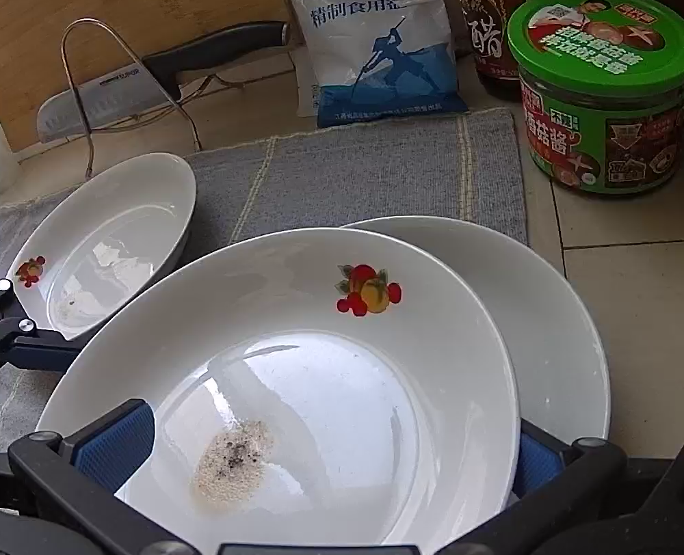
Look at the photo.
point [440, 85] distance to camera (centimeters): 31.8
lens-to-point [503, 206] distance (centimeters): 26.5
estimated depth of the grey-blue mat at [356, 177] (centimeters): 31.9
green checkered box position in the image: can't see any green checkered box
